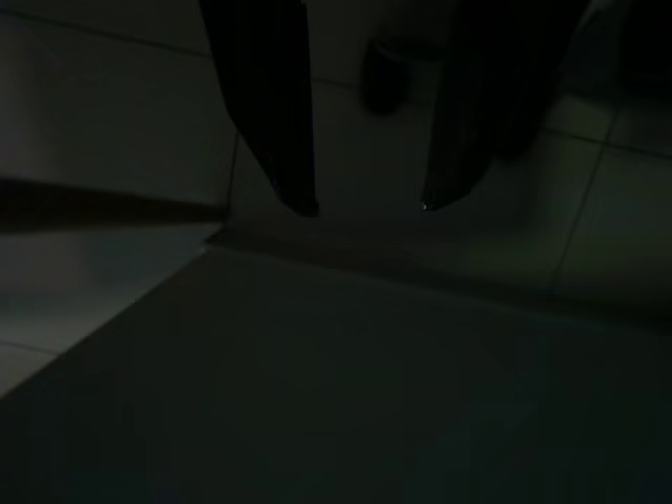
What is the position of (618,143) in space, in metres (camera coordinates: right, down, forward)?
(0.442, -0.179, 0.642)

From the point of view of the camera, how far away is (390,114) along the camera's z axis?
0.645m

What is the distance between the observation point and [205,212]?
69.5cm

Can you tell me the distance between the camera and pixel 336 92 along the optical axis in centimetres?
64.7

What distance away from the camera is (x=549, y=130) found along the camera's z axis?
0.640 meters

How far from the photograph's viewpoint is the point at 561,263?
695 mm

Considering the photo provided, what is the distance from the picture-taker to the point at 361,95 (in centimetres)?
64.2

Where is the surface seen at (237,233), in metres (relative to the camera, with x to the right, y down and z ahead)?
(-0.169, -0.042, 0.717)

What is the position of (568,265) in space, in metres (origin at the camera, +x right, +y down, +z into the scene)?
(0.392, 0.012, 0.695)

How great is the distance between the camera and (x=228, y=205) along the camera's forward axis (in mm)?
708

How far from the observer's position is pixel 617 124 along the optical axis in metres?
0.634

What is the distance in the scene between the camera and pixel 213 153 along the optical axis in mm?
692
